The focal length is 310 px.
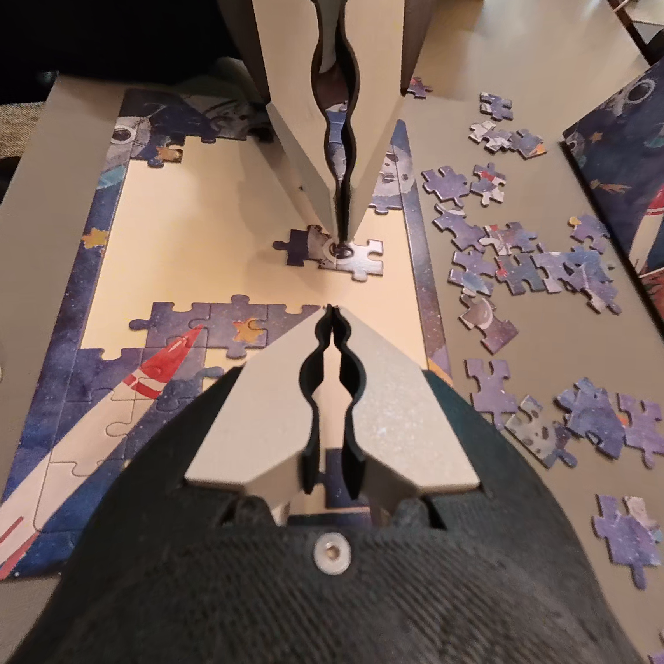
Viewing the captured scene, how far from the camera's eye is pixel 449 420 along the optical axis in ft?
0.25

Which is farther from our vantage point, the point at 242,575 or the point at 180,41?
the point at 180,41

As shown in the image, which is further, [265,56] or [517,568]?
[265,56]

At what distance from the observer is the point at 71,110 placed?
8.82 inches

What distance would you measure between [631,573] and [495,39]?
0.48m

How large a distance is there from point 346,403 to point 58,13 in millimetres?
314

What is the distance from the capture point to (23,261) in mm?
177

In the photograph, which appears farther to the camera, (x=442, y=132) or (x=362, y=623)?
(x=442, y=132)

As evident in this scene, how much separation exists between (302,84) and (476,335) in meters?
0.16

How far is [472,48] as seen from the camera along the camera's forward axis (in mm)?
329

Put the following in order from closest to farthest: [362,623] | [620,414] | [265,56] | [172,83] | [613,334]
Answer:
[362,623] < [265,56] < [620,414] < [613,334] < [172,83]

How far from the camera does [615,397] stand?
19.4 cm

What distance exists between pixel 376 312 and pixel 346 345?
94 mm

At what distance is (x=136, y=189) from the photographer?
20.6 centimetres

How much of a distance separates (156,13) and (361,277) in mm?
227

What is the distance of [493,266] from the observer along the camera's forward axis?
0.22 metres

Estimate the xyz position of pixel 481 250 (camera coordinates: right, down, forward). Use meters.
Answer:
(0.108, -0.058, 0.225)

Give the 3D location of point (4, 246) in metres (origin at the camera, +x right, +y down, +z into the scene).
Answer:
(-0.184, -0.048, 0.179)

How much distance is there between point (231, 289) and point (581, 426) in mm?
221

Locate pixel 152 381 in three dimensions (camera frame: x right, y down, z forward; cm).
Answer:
(-9.2, 2.6, 16.1)

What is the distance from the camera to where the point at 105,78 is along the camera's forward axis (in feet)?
0.79

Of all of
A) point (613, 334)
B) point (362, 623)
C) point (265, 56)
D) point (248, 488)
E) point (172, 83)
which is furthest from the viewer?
point (172, 83)

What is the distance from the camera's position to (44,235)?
18.5 centimetres
